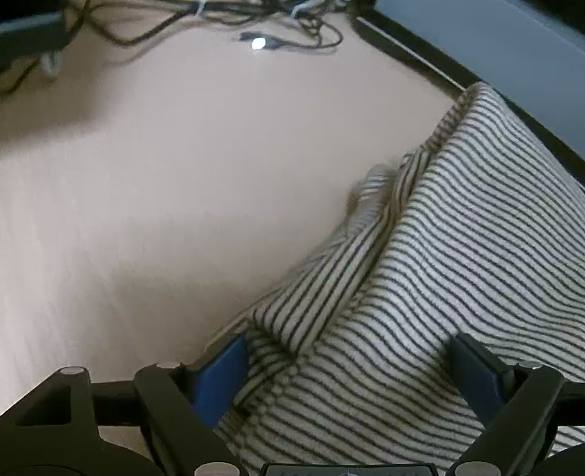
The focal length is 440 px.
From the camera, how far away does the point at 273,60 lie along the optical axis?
1.213ft

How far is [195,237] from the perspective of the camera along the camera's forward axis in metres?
0.22

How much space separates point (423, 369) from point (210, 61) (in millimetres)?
309

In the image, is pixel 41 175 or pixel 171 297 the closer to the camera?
pixel 171 297

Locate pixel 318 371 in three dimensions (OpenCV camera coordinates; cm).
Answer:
(0.7, 3.8, 12.0)

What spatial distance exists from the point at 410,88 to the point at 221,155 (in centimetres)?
22.4

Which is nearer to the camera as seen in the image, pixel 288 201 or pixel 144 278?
pixel 144 278

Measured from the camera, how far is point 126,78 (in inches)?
11.93

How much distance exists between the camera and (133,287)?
0.19 m

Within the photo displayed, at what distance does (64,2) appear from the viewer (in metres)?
0.15

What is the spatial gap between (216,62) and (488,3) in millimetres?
250

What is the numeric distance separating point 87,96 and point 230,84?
0.11 meters

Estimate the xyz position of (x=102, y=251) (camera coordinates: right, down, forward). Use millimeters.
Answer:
(-92, 6, 199)

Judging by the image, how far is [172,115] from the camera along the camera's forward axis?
284 mm

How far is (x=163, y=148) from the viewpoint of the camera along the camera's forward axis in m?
0.26

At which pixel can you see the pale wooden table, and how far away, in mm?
[49, 232], 198 mm

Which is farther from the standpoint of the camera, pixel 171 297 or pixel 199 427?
pixel 171 297

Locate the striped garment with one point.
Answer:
(439, 274)

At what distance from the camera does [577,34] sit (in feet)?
0.92
